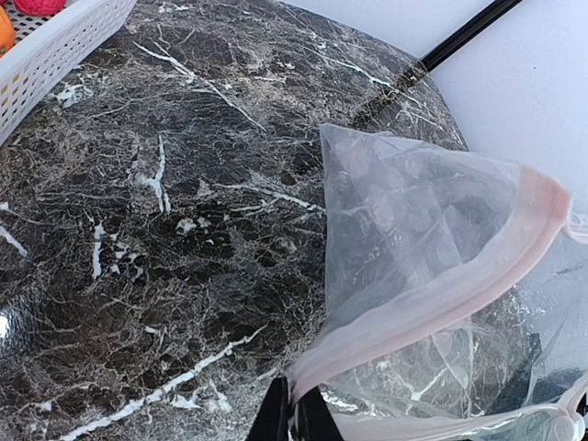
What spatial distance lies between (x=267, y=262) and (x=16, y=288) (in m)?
0.194

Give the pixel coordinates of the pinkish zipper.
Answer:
[441,294]

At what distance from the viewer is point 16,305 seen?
5.84 inches

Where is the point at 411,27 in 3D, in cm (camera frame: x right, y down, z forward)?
(28.4, -44.2, 58.3)

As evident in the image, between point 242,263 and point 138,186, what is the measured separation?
101mm

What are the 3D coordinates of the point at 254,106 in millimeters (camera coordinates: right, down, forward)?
(-32, -120, 312)

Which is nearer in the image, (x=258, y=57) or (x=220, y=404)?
(x=220, y=404)

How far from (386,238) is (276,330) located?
0.526ft

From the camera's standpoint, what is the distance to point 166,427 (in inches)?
6.74

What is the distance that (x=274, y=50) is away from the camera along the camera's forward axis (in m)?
0.366

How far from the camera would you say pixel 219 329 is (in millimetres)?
217

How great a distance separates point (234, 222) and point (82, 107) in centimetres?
16.7

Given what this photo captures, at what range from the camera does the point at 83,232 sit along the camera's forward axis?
0.622ft

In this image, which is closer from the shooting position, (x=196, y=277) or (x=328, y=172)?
(x=196, y=277)

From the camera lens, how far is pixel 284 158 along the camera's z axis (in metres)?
0.306

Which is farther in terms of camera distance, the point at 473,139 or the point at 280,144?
the point at 473,139

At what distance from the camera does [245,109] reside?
11.98 inches

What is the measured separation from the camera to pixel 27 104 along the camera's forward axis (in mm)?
167
